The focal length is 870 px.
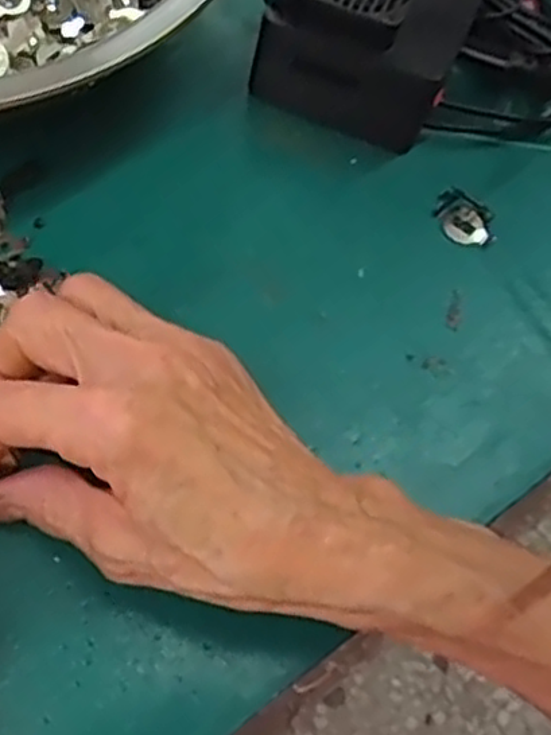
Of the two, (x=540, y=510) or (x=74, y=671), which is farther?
(x=540, y=510)

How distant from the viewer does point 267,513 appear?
9.70 inches

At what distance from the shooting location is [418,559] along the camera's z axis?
26.6 centimetres

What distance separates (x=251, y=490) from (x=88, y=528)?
52mm

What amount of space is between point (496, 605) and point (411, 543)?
30mm

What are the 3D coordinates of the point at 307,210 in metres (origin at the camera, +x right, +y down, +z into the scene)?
(0.012, -0.065, 0.365)

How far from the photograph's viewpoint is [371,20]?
33.6cm

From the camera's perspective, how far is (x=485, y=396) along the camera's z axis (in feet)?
1.126

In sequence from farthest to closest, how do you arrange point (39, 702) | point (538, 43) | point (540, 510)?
point (540, 510) > point (538, 43) > point (39, 702)

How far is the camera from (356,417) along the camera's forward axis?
33.0 cm

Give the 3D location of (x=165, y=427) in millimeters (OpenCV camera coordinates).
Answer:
(-31, 16, 241)

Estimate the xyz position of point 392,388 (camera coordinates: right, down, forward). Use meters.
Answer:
(0.042, 0.007, 0.337)

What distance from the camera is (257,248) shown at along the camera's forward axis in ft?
1.170

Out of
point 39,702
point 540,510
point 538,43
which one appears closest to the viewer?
point 39,702

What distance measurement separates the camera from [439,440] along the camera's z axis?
33.1cm

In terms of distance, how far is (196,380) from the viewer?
258 millimetres

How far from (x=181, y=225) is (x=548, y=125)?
16.7cm

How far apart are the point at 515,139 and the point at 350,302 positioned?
0.373 ft

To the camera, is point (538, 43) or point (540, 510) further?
point (540, 510)

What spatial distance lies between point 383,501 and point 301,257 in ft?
0.392

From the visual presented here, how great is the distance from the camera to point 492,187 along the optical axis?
38.4cm

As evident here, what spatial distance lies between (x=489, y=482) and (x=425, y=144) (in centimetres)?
14.9
